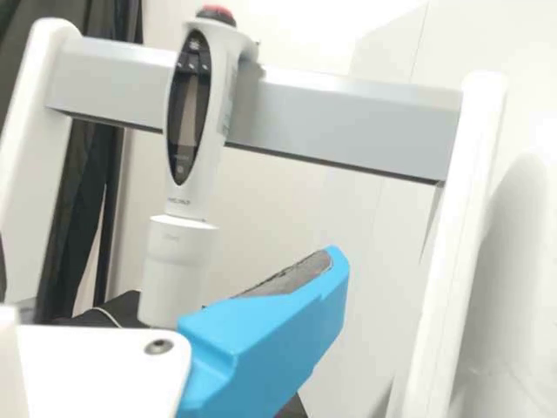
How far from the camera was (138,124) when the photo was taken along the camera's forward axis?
240 millimetres

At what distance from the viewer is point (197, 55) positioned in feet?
0.667

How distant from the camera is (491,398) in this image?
221 millimetres

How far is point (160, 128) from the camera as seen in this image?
0.768 ft

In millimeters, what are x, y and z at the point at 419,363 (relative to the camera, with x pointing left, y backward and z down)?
(-67, -187, 76)

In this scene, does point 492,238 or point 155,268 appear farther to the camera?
point 492,238

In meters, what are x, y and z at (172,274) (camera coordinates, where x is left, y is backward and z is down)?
(0.055, -0.193, 0.034)

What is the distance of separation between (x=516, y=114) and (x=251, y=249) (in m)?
0.935

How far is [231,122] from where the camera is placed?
0.734 ft

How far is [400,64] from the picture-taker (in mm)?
360

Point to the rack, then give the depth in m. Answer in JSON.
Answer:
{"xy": [348, 117], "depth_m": 0.209}

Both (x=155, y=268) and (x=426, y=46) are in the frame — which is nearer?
(x=155, y=268)

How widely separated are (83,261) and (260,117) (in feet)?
4.171

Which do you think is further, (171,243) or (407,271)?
(407,271)

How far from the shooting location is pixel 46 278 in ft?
4.082

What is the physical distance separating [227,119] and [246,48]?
41mm

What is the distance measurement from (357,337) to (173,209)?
23.2cm

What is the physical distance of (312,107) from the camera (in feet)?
0.700

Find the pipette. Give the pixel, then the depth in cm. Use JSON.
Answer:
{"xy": [198, 126], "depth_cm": 20.3}
